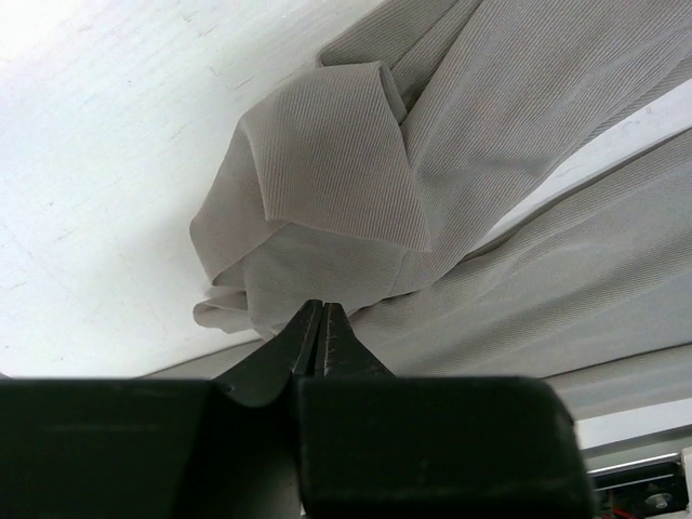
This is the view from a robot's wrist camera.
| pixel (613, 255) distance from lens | 19.3cm |
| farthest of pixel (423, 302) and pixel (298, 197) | pixel (423, 302) |
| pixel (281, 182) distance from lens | 13.7cm |
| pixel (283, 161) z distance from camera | 13.6cm |
